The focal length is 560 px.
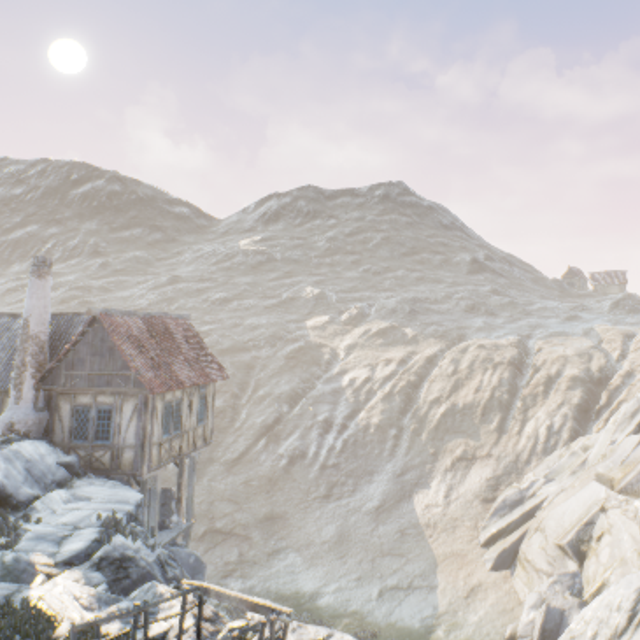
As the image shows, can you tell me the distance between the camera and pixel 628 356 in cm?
5304

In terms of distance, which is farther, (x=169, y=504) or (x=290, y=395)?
(x=290, y=395)

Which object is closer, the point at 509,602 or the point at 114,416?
the point at 114,416

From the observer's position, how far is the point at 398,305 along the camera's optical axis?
7802 cm

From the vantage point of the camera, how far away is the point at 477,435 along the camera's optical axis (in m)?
46.5

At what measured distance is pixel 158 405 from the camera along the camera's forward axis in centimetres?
2325

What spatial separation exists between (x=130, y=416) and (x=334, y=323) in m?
54.0

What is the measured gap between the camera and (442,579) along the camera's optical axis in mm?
33398

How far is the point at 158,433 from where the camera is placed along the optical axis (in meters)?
23.3

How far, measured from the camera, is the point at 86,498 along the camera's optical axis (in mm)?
18356

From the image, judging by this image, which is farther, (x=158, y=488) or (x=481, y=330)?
(x=481, y=330)

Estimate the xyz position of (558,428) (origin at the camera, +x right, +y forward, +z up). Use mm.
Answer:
(18816, 43430, -8356)

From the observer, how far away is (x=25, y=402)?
22.9 m

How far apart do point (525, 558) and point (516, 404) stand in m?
19.2

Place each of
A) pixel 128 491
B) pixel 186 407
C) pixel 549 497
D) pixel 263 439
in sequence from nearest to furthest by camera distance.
pixel 128 491
pixel 186 407
pixel 549 497
pixel 263 439

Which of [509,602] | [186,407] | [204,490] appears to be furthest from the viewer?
[204,490]

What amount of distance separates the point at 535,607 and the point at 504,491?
1224cm

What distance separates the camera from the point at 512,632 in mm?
27613

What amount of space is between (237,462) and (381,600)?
18647 millimetres

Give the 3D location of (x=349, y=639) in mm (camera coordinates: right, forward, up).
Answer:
(572, 9802, -5035)

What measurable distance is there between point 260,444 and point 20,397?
2860 cm

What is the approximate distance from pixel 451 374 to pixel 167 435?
37.0 meters

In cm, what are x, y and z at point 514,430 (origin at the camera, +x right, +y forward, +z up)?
(1605, 4565, -881)
